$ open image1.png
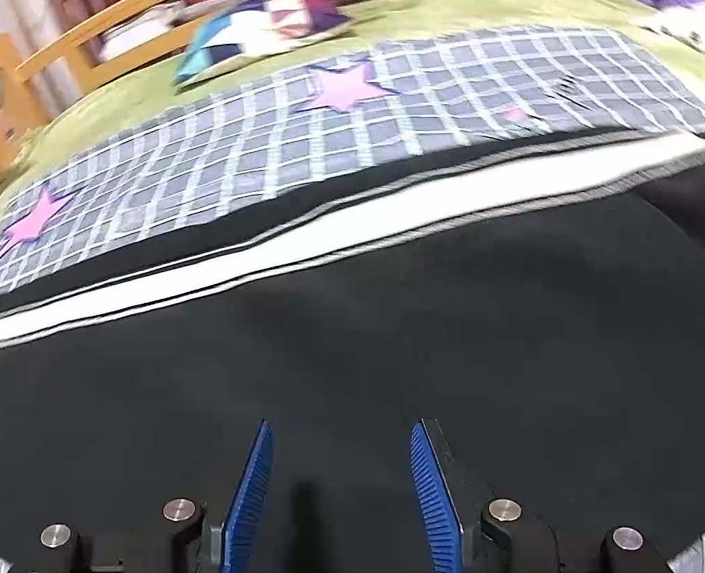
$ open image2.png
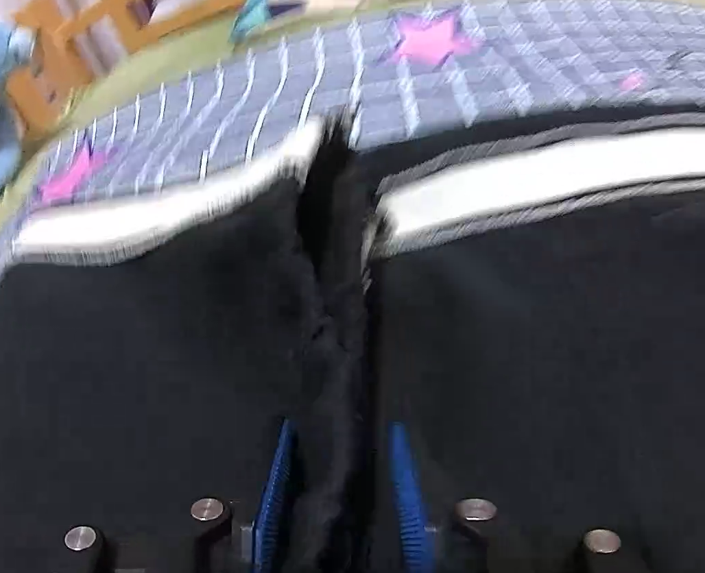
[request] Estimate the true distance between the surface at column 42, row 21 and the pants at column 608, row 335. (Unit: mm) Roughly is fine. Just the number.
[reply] 1431
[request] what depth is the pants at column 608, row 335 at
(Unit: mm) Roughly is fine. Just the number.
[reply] 126
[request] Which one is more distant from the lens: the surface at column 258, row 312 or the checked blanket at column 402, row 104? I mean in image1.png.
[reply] checked blanket at column 402, row 104
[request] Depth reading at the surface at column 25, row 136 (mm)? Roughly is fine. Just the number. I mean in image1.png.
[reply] 958
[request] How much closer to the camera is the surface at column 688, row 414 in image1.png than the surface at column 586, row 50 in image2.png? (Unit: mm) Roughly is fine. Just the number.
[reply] 195
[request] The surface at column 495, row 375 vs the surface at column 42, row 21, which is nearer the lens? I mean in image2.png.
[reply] surface at column 495, row 375
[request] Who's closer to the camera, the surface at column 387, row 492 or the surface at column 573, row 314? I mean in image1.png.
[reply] surface at column 387, row 492
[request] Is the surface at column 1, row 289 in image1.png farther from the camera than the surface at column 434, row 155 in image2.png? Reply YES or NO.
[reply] YES
